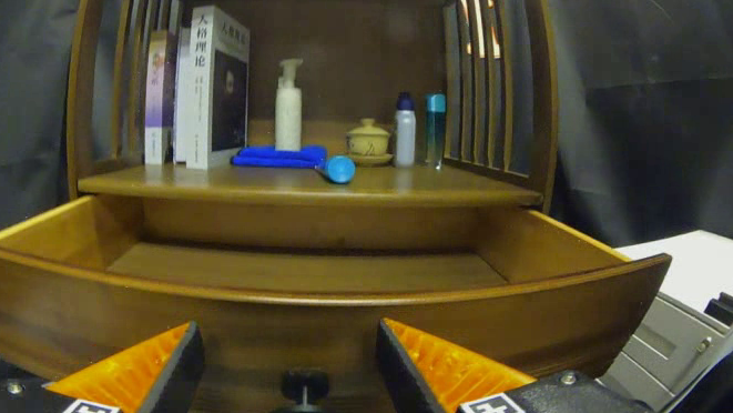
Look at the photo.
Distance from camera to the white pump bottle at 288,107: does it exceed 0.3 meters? yes
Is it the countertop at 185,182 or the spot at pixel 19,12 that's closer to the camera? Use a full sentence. Comparing the countertop at 185,182 with the spot at pixel 19,12, the nearer to the camera is the countertop at 185,182.
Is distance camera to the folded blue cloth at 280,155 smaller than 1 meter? yes
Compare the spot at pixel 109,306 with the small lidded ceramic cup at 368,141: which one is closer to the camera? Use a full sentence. Comparing the spot at pixel 109,306 with the small lidded ceramic cup at 368,141, the nearer to the camera is the spot at pixel 109,306.
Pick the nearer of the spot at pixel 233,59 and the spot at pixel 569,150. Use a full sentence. Of the spot at pixel 569,150 and the spot at pixel 233,59, the one nearer the lens is the spot at pixel 233,59.
